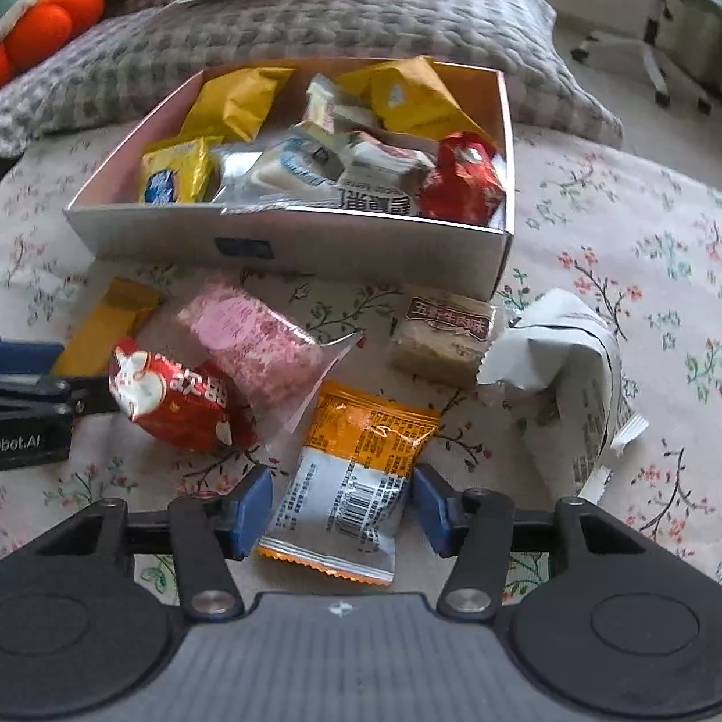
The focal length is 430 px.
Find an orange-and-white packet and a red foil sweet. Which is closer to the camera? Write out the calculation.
Orange-and-white packet: pixel (338, 516), depth ~ 14.9 cm
Red foil sweet: pixel (464, 190), depth ~ 17.3 cm
Compare the depths: 14.9 < 17.3
Closer: orange-and-white packet
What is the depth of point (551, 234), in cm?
22.4
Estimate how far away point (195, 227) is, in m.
0.205
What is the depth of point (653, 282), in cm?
20.4
